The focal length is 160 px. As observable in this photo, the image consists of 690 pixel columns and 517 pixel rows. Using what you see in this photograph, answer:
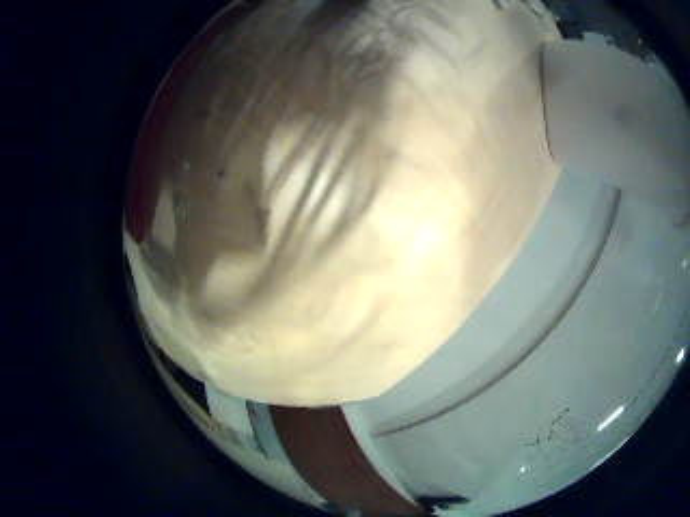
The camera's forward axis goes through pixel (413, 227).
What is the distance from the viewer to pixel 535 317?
0.444 metres

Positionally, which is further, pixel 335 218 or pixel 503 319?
pixel 503 319

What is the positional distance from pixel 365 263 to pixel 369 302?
3.4cm

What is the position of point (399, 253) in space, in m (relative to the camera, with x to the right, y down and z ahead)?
(-0.008, 0.015, 0.094)

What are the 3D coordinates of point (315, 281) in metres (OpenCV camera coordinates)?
(-0.051, 0.028, 0.074)

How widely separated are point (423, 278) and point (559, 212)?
2.223 ft

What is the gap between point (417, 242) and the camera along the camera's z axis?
97 millimetres

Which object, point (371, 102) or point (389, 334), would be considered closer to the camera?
point (371, 102)

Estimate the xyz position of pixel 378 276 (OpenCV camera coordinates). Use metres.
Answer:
(-0.021, 0.030, 0.094)

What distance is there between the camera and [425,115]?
65 millimetres

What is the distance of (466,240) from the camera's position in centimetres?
12.3

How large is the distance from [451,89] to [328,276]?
4.53 inches

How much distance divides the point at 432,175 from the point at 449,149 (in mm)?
17

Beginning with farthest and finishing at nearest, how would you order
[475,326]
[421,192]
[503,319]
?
1. [475,326]
2. [503,319]
3. [421,192]

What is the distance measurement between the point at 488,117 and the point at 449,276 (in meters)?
0.123

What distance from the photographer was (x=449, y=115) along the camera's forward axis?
71 millimetres

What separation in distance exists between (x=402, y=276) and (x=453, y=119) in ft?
0.322

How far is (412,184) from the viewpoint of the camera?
0.258ft

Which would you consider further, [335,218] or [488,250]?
[488,250]

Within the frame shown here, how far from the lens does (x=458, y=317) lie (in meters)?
0.199

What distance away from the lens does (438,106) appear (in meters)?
0.066

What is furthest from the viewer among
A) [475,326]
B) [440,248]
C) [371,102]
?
[475,326]

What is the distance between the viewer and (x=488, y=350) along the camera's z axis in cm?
51.0
